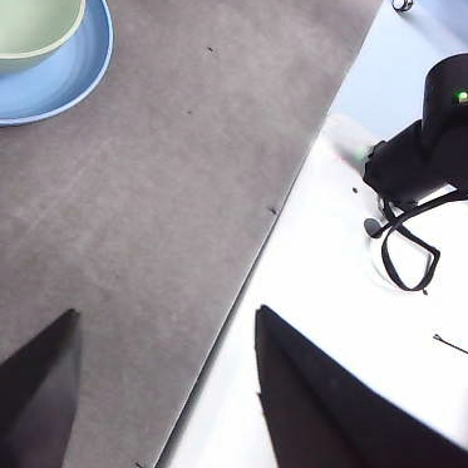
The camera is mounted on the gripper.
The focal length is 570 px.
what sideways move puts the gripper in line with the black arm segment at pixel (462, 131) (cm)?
Right 21.0 cm
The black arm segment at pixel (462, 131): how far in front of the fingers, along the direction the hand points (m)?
0.298 m
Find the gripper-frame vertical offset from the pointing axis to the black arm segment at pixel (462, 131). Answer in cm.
Down 3.6 cm
